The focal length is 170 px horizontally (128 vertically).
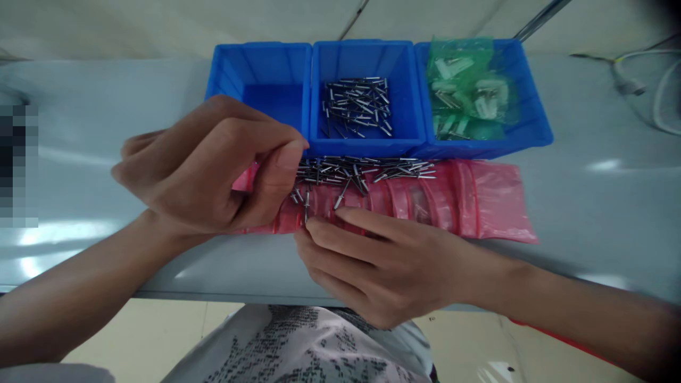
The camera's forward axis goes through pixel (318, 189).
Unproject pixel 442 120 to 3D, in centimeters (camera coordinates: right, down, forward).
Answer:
(11.8, -8.8, 16.0)

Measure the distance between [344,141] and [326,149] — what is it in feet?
0.13

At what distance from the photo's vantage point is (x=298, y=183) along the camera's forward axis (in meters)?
0.17

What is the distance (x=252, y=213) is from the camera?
0.09m

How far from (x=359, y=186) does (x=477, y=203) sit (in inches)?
4.31

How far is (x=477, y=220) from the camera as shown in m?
0.15

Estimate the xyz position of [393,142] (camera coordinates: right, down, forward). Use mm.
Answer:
(63, -52, 139)

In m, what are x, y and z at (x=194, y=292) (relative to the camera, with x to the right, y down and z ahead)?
(-0.124, 0.137, 0.169)

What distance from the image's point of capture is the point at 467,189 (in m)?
0.16

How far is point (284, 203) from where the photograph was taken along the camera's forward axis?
0.526 ft

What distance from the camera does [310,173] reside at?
6.88 inches

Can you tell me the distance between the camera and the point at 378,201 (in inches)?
6.43

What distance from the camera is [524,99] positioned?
147 mm

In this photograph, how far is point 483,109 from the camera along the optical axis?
143 mm
